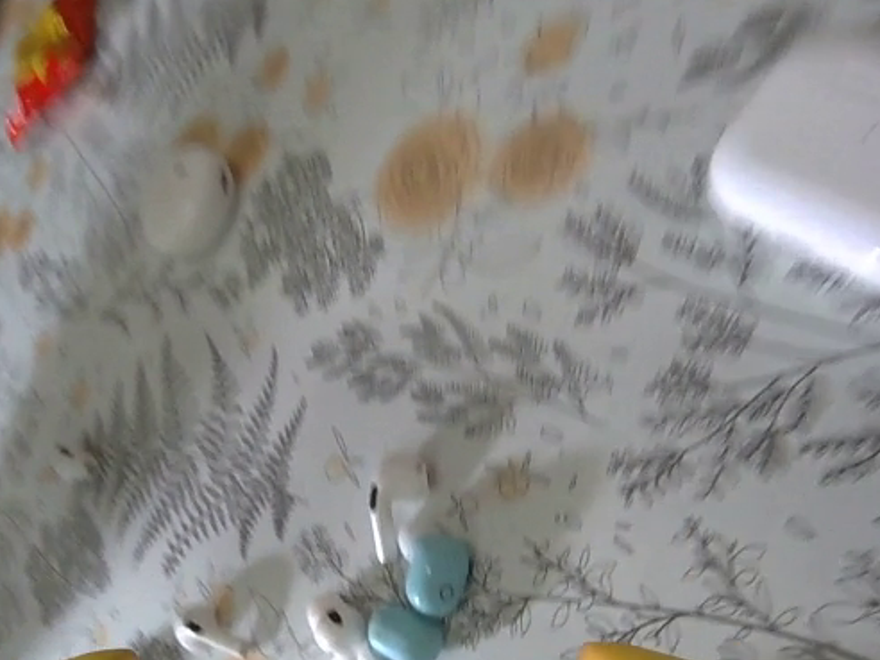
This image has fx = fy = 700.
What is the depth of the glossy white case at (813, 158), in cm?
14.9
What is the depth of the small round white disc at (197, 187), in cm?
30.0
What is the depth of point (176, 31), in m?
0.373
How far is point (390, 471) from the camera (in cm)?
20.3
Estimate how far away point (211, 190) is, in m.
0.289
